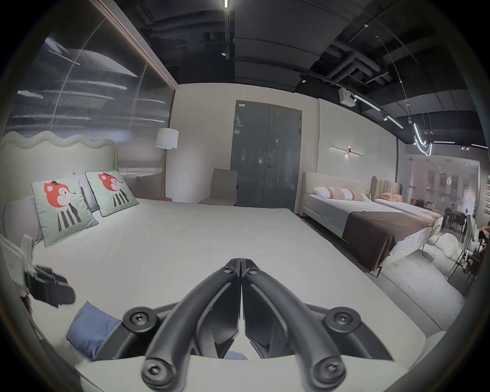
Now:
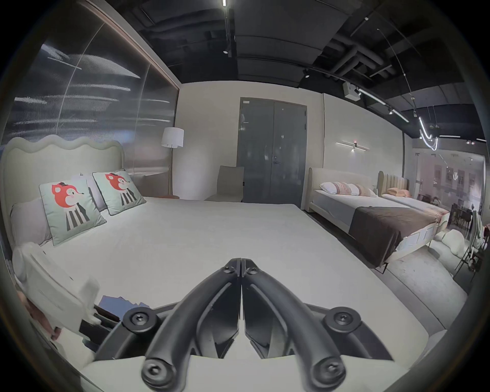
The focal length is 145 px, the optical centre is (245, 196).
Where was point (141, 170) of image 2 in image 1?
[134, 171]
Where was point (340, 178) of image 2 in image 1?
[334, 183]
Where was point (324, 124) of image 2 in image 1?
[318, 129]
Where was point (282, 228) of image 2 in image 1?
[277, 232]
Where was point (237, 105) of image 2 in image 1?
[233, 107]
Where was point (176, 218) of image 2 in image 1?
[170, 221]
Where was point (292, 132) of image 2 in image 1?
[286, 136]
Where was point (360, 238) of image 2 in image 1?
[353, 242]
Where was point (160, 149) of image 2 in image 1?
[154, 149]
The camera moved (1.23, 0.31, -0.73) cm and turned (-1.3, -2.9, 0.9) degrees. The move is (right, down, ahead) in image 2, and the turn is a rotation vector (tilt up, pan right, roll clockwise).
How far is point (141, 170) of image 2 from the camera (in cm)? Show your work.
Same point in image 1: (134, 171)
Lens distortion: too large to triangulate
Depth ~ 178.2 cm
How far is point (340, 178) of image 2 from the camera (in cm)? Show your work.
Same point in image 1: (334, 183)
Lens distortion: too large to triangulate
Depth ~ 269.5 cm
